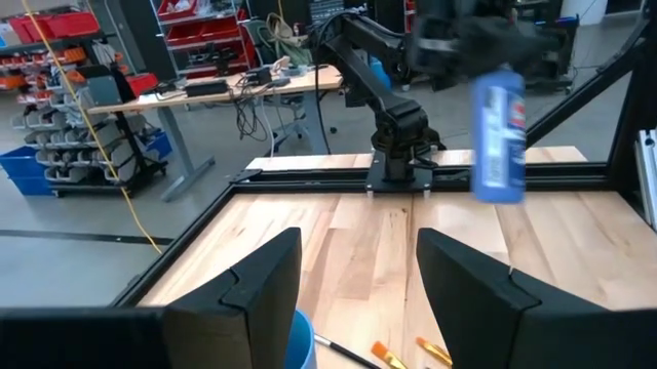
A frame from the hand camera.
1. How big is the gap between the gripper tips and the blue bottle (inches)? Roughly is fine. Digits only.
11
